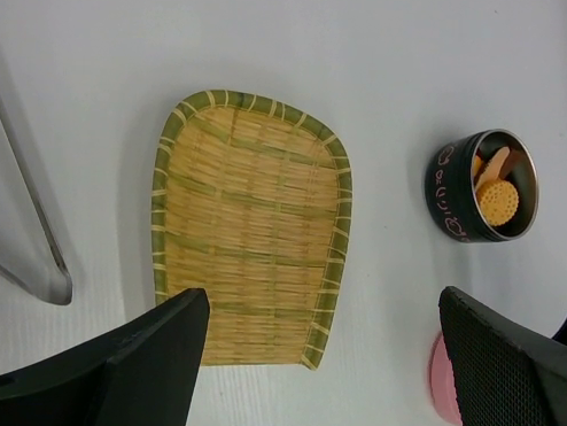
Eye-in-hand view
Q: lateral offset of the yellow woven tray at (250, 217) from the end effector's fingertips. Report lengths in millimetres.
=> left: 57
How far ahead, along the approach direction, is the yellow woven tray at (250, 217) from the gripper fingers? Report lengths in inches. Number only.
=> 6.7
